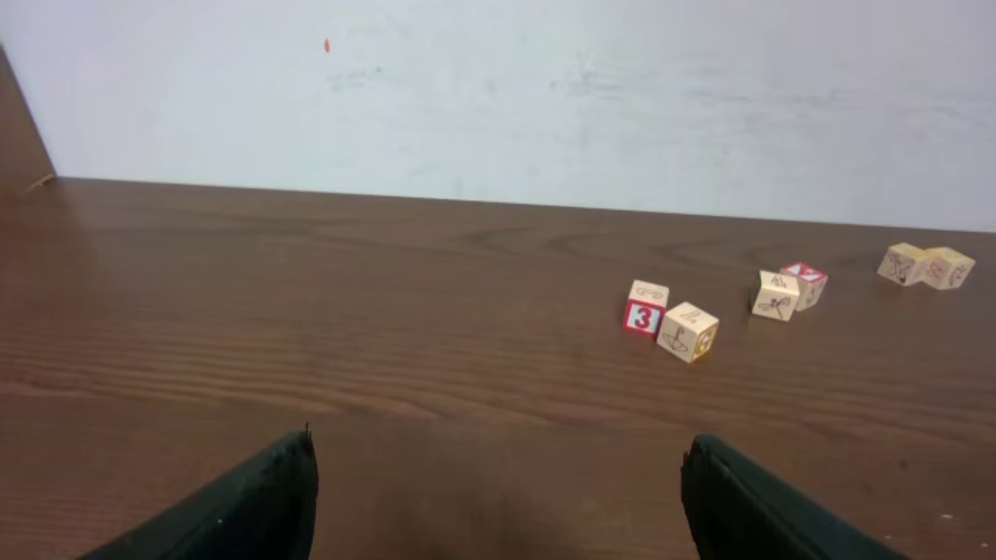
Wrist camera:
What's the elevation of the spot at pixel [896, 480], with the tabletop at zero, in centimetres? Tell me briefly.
It's 0.0 centimeters up.
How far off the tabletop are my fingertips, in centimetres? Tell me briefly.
The tips are 16.9 centimeters up.
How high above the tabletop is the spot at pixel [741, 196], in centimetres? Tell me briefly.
It's 2.7 centimeters up.
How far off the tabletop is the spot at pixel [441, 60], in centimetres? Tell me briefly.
Its height is 15.9 centimeters.
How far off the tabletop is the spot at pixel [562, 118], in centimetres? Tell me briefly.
It's 10.5 centimeters up.
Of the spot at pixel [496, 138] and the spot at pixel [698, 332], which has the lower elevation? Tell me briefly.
The spot at pixel [698, 332] is lower.
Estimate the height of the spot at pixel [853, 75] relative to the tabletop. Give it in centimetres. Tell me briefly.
It's 16.7 centimeters up.
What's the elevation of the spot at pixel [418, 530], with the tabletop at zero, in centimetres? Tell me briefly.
Its height is 0.0 centimeters.
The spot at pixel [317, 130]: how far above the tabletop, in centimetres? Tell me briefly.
It's 7.7 centimeters up.
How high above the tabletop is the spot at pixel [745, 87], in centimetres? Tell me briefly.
Its height is 14.9 centimeters.
